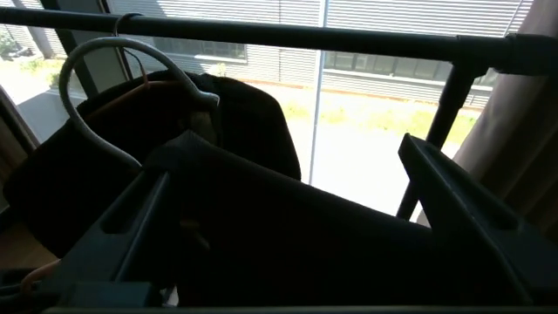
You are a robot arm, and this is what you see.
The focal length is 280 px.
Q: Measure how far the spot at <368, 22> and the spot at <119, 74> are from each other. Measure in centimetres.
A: 86.5cm
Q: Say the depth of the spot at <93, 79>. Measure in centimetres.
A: Somewhere near 92.6cm.
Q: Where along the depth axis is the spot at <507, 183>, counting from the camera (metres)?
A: Estimated at 0.694m.
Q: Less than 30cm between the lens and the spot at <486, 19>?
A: no
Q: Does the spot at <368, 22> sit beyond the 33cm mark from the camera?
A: yes
